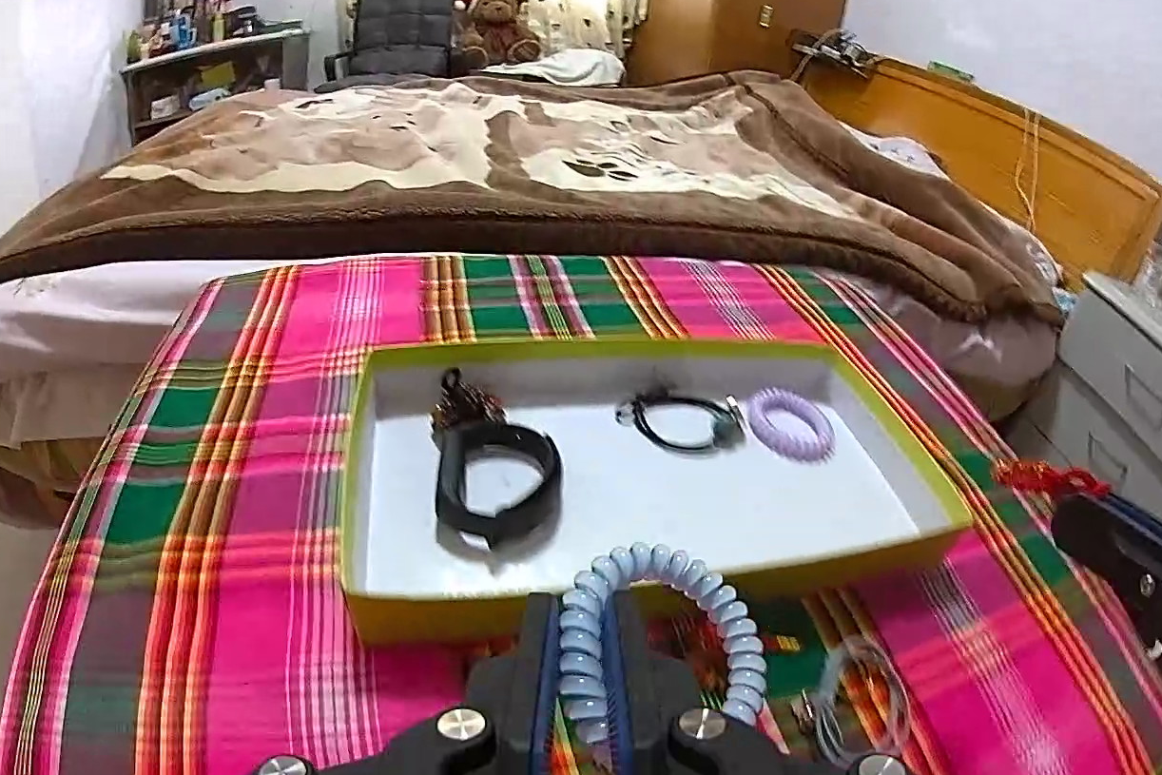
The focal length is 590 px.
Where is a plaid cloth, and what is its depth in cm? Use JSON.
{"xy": [187, 638], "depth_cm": 18.2}
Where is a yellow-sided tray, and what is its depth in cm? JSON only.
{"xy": [774, 523], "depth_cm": 26.5}
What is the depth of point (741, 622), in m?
0.133
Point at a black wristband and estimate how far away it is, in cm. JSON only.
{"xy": [462, 441], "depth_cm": 25.9}
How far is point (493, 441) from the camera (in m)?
0.270
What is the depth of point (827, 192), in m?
1.071
